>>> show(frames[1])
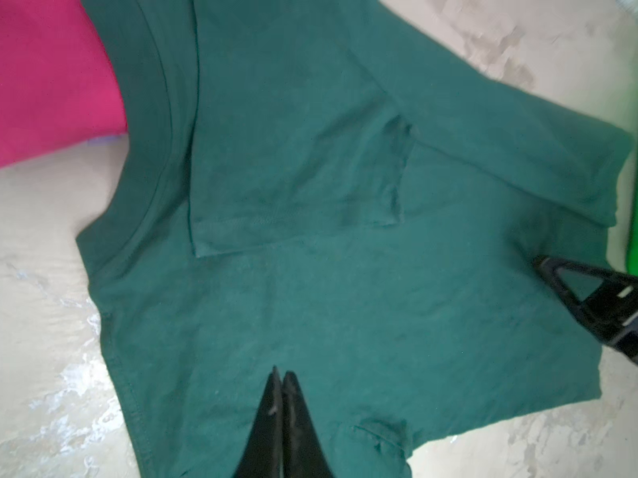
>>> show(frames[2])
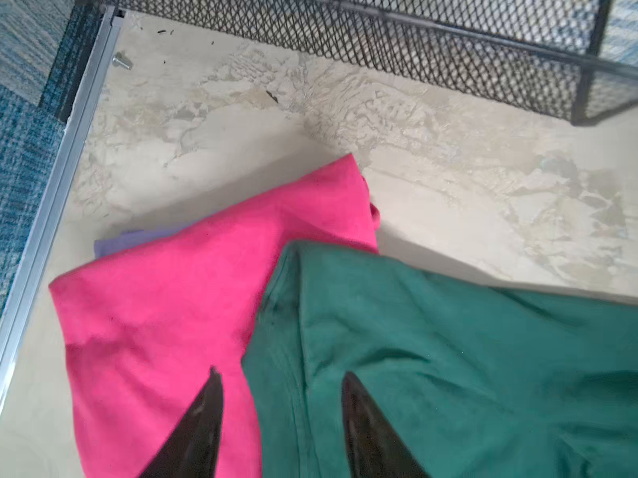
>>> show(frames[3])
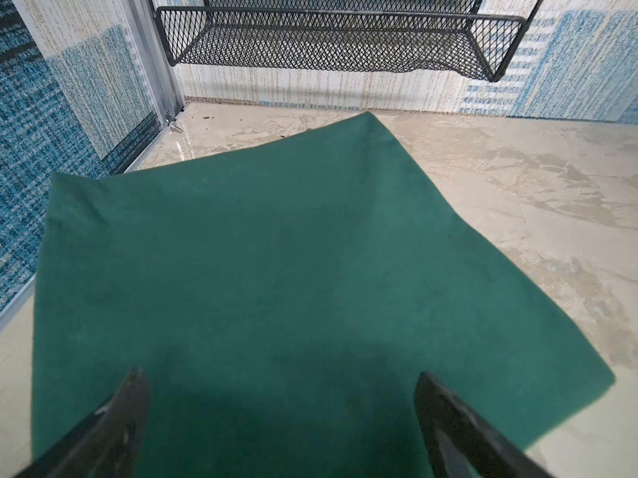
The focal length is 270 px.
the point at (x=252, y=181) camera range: 7.6 inches
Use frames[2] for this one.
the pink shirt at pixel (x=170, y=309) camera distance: 6.9 inches
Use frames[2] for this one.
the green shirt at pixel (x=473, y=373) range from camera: 8.9 inches
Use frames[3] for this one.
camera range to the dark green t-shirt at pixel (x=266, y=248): 6.4 inches
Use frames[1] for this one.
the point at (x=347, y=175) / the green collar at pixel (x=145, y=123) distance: 6.3 inches
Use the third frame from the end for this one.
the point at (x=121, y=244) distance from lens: 6.5 inches
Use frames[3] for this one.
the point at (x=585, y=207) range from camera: 11.2 inches
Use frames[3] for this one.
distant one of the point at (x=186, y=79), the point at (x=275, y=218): The point at (x=186, y=79)
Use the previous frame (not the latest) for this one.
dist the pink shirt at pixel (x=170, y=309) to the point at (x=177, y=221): 3.2 inches
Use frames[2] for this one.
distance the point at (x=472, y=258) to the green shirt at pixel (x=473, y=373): 3.4 inches
